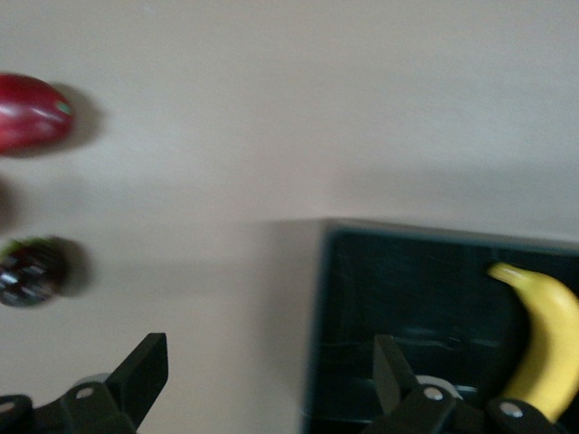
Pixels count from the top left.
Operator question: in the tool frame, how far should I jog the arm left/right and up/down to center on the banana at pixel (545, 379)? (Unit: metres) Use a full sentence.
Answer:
In the gripper's own frame, pointing the fingers straight at the banana at pixel (545, 379) calls for a shift of 0.25 m right and 0.10 m down.
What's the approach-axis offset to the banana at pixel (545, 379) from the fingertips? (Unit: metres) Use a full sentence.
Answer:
The banana at pixel (545, 379) lies ahead of the gripper tips, along the gripper axis, by 0.16 m.
